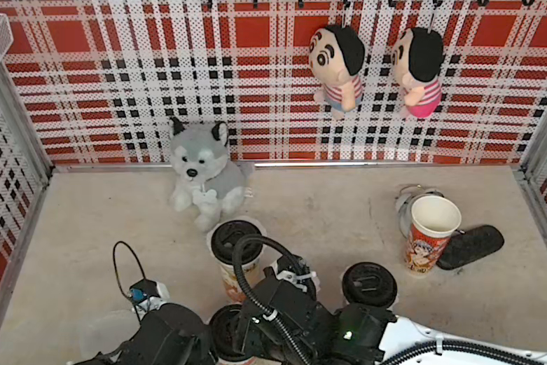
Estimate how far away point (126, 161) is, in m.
1.29
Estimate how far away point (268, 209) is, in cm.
115.4
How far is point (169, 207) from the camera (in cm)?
114.7
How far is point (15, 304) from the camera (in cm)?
101.5
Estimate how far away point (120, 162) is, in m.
1.29
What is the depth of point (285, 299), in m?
0.57
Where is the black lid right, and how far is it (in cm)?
(373, 279), 82.3 cm
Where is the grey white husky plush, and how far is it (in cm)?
(210, 181), 105.0 cm
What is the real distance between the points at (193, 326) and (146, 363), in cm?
6.4
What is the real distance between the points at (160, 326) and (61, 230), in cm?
68.1
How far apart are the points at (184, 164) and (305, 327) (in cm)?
53.7
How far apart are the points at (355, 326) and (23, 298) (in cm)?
73.6
